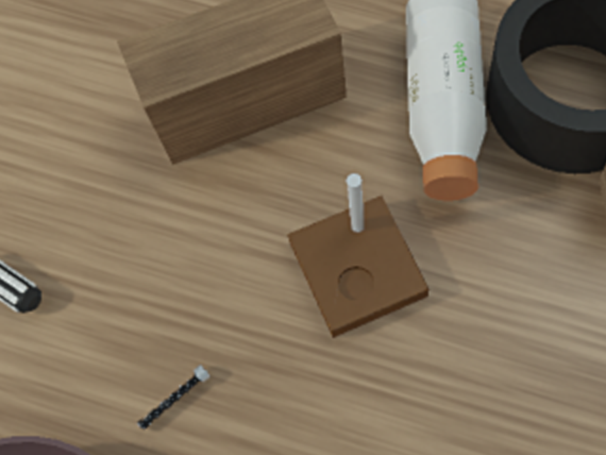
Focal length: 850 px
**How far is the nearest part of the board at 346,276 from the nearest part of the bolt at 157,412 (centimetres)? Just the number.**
6.7

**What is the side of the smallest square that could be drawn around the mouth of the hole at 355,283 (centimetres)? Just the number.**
2.0

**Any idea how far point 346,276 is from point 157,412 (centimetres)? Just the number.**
12.2

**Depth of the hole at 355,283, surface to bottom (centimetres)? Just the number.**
0.3

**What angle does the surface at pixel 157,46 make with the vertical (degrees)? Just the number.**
90

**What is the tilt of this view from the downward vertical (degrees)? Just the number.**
25

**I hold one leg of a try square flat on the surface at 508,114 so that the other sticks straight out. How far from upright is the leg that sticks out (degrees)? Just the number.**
90

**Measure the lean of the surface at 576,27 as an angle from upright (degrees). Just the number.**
0

